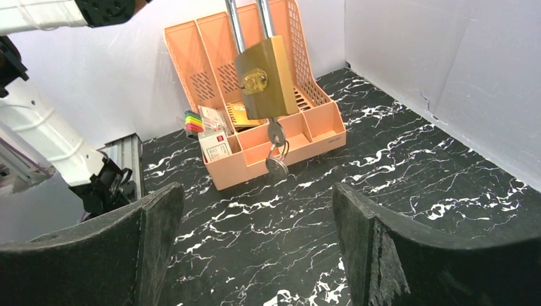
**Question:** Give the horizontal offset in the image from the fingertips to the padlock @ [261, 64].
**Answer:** right by 3 millimetres

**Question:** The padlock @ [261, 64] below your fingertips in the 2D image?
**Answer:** nope

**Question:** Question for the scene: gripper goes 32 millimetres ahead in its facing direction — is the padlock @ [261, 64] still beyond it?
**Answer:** yep

